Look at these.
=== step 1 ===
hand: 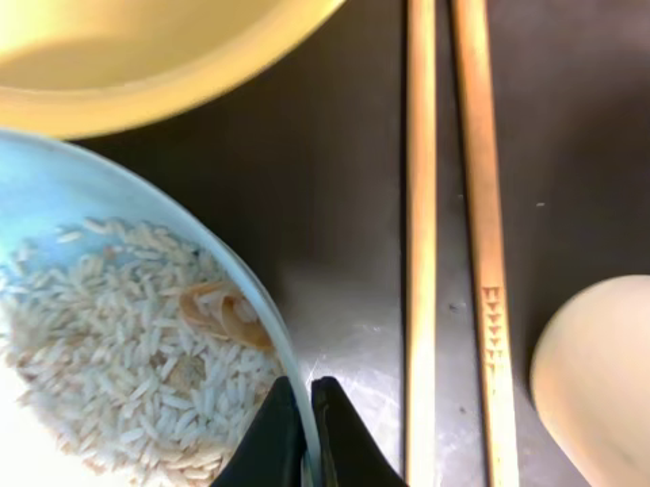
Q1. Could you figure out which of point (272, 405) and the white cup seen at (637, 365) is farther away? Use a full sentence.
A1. Measured from the camera, the farther of point (272, 405) and the white cup seen at (637, 365) is the white cup seen at (637, 365).

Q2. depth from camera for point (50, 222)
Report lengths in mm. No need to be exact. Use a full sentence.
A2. Relative to the camera, point (50, 222) sits at a depth of 98 millimeters.

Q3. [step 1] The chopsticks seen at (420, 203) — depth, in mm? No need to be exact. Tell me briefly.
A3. The chopsticks seen at (420, 203) sit 118 millimeters from the camera.

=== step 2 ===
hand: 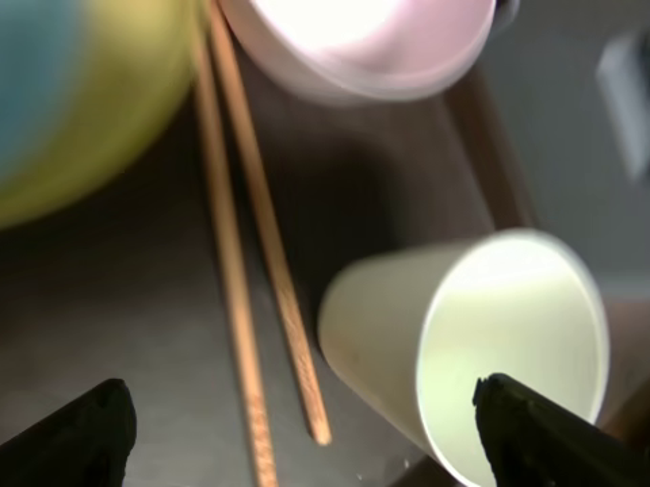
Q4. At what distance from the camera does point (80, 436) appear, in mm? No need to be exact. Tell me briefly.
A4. In camera coordinates, point (80, 436) has a depth of 71 millimeters.

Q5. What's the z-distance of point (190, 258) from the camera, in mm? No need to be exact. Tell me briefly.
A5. The distance between the lens and point (190, 258) is 171 millimeters.

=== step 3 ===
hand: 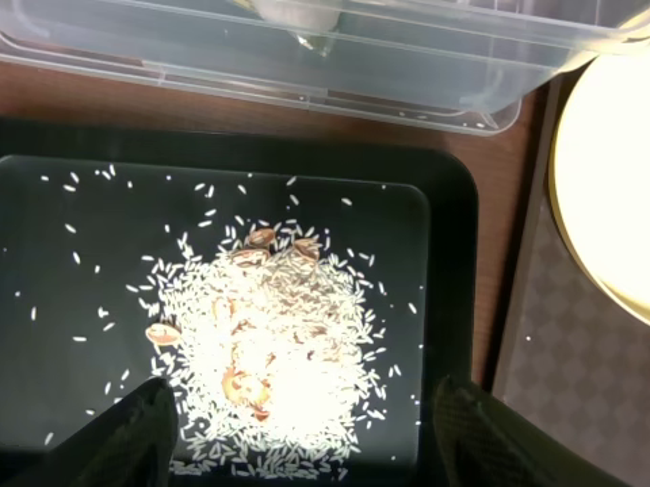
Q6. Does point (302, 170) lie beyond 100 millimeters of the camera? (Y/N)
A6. Y

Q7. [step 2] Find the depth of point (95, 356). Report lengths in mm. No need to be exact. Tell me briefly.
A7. Measured from the camera, point (95, 356) is 155 millimeters away.

